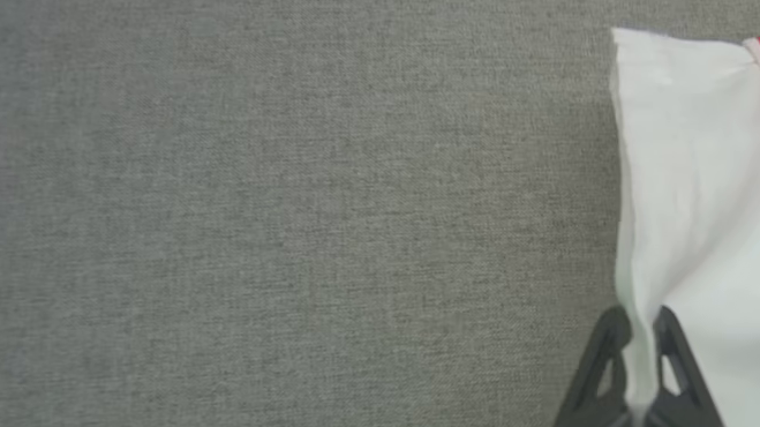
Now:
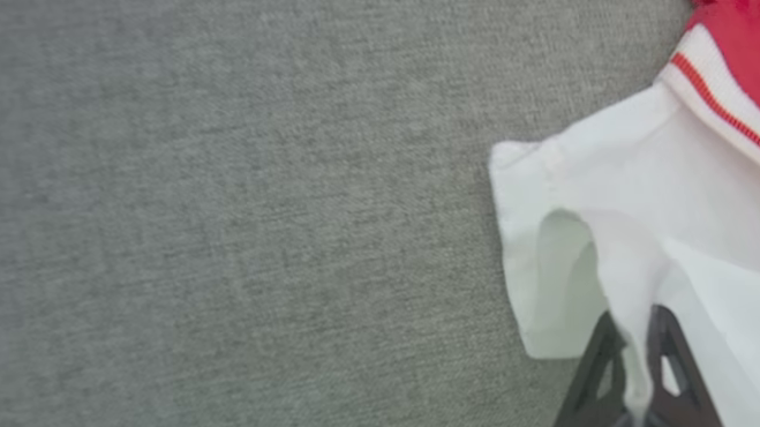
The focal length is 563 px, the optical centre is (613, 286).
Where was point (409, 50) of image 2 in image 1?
[526, 172]
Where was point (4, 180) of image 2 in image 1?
[259, 230]
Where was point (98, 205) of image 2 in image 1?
[313, 252]
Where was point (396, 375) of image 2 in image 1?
[483, 393]
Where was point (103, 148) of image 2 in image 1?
[323, 217]
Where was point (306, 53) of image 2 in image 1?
[459, 170]
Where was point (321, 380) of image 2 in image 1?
[431, 389]
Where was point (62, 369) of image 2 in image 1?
[266, 356]
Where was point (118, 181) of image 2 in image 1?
[328, 239]
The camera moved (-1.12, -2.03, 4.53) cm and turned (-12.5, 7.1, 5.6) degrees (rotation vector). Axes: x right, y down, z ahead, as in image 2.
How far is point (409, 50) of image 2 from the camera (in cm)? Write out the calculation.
Same point in image 1: (526, 172)
Lens distortion: small
Without the rotation = (526, 172) rotated by (12.5, -7.1, -5.6) degrees = (425, 44)
Disparity in x = 425 - 409 = 16 px
Pixels from centre = 425 - 613 = -188 px
Depth = (focal length * move right - pixels from centre * move ahead) / disparity = (563 * (-1.12) - (-188) * 4.53) / 16 = (-630.56 - (-851.64)) / 16 = 221.08 / 16 = 13.8 cm
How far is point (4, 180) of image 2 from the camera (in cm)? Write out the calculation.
Same point in image 1: (259, 230)
Lens distortion: too large to triangulate
Estimated depth ~ 10.8 cm
